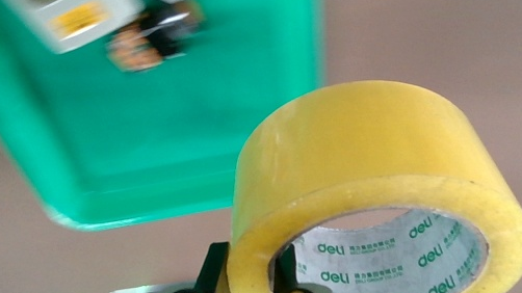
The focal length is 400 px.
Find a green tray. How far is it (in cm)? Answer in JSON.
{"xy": [115, 148], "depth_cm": 37.8}
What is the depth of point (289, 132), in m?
0.141
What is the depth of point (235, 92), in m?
0.360
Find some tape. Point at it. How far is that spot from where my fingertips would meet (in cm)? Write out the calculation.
Where the fingertips would meet: pixel (252, 265), depth ≈ 16.4 cm
Tape: pixel (363, 145), depth ≈ 12.2 cm
Ahead = object depth − fingertip depth = 12.2 − 16.4 = -4.2 cm
Right of the fingertips ≈ 3.6 cm
Down from the fingertips ≈ -5.2 cm
Straight-line distance = √(ahead² + right² + down²) = √((-4.2)² + 3.6² + (-5.2)²) = 7.6 cm
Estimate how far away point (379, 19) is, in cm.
33.9
